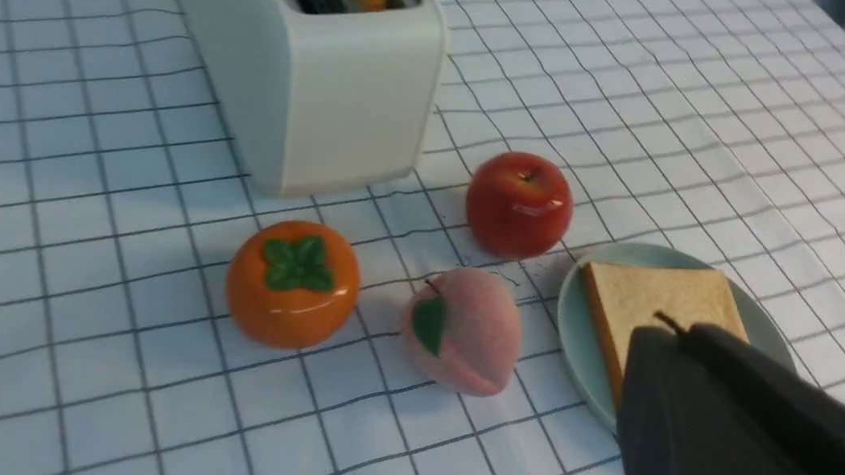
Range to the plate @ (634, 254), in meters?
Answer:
0.596
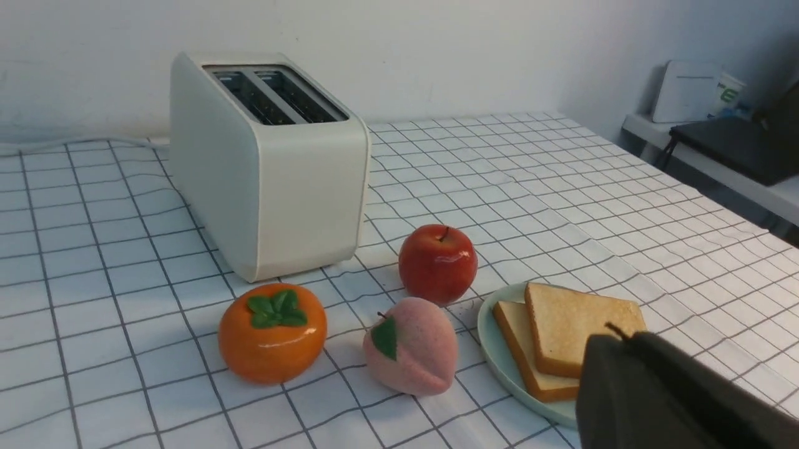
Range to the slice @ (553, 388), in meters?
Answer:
0.496
